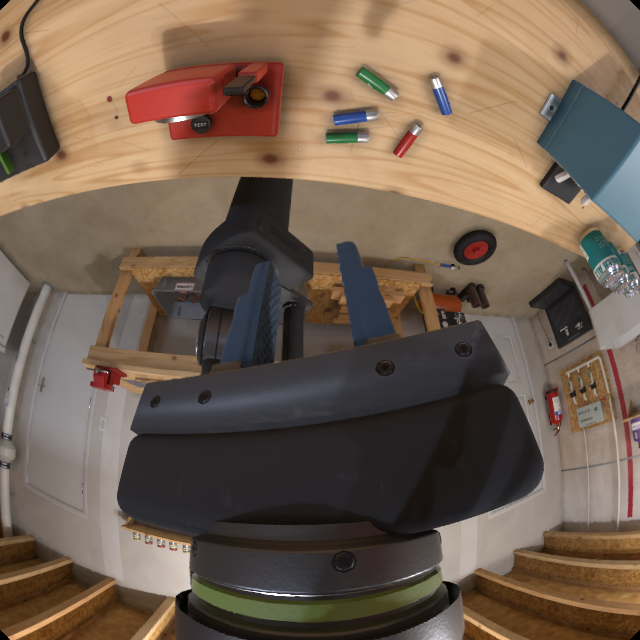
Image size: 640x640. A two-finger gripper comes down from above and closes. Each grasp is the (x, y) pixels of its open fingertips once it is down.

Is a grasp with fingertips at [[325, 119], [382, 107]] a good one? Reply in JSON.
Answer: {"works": true}

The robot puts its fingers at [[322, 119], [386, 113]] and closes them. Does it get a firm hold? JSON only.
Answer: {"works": true}

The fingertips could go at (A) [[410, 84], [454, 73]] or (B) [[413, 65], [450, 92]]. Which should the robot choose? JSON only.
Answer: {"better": "A", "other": "slips"}

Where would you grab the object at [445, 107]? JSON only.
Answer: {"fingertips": [[425, 98], [452, 90]]}

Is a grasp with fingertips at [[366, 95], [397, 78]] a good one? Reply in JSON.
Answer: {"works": true}

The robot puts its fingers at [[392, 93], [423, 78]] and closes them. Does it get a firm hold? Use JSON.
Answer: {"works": false, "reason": "finger_hits_object"}

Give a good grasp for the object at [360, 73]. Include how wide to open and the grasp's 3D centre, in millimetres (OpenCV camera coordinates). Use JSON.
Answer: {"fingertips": [[366, 94], [387, 71]], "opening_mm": 37, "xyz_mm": [59, -249, 200]}

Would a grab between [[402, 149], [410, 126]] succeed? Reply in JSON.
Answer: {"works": false, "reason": "too_narrow"}

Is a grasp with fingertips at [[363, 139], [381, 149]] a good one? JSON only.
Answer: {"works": false, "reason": "misses"}

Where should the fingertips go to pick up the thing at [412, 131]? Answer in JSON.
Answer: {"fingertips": [[394, 131], [417, 144]]}

